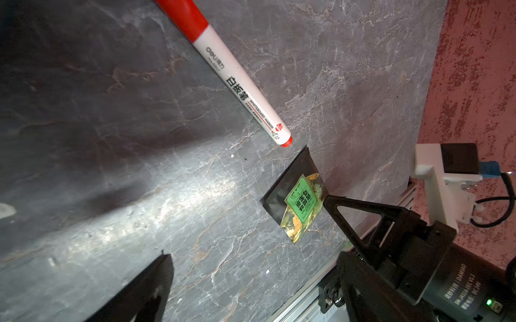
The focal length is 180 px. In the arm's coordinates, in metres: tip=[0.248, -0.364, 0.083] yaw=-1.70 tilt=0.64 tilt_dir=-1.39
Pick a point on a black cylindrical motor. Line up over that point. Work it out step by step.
Black cylindrical motor: at (457, 284)
Going straight down, the gripper lands at: (207, 203)
Offset right in the image ≈ 0.148 m
Offset up in the image ≈ -0.054 m
Image right, in the arm's axes = (cos(yaw), sin(yaw)) = (cos(-1.70), sin(-1.70)) = (-0.129, -0.992)
Image up, in the arm's axes = (-sin(yaw), cos(yaw)) = (0.992, -0.129)
Move = offset right × image right + offset up × image up = 0.148 × (-0.129, -0.992) + (-0.054) × (0.992, -0.129) = (-0.073, -0.140) m
New position = tip + move = (0.248, -0.364) + (-0.073, -0.140) = (0.175, -0.504) m
Length of the move = √((-0.073)² + (-0.140)²) = 0.158 m
Lined up before moving (within 0.02 m)? 0.158 ≥ 0.02, so no
